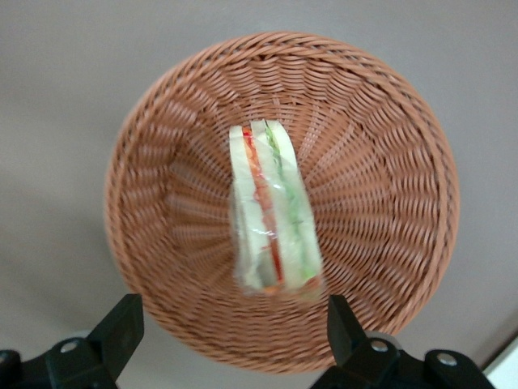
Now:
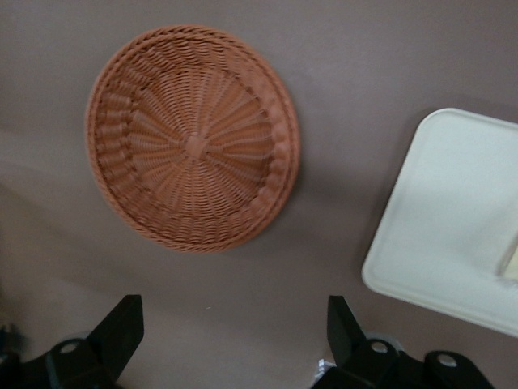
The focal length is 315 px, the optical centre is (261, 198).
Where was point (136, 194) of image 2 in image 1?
[160, 254]
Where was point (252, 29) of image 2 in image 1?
[413, 78]
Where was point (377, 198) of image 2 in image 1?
[491, 342]
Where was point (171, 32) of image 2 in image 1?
[319, 47]
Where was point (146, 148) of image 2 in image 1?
[194, 191]
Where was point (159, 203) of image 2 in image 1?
[189, 272]
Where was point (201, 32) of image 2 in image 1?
[365, 66]
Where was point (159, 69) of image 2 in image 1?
[258, 87]
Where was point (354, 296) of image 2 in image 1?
out of view
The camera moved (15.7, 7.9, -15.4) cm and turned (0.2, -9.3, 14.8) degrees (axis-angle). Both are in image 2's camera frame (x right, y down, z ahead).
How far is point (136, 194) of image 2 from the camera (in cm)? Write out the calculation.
Same point in image 1: (160, 254)
Lens distortion: small
Without the rotation = (160, 254) rotated by (-0.2, 9.3, -14.8) degrees = (230, 270)
Disparity in x = 230 - 136 = 94 px
Pixels from centre = 230 - 261 = -31 px
Depth = (focal length * move right - pixels from centre * move ahead) / disparity = (315 * 15.7 - (-31) * (-15.4)) / 94 = (4945.5 - 477.4) / 94 = 4468.1 / 94 = 47.5 cm
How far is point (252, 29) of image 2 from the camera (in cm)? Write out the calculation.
Same point in image 1: (413, 78)
Lens distortion: small
Without the rotation = (413, 78) rotated by (-0.2, 9.3, -14.8) degrees = (440, 24)
Disparity in x = 440 - 252 = 188 px
Pixels from centre = 440 - 261 = 179 px
Depth = (focal length * move right - pixels from centre * move ahead) / disparity = (315 * 15.7 - 179 * (-15.4)) / 188 = (4945.5 - (-2756.6)) / 188 = 7702.1 / 188 = 41.0 cm
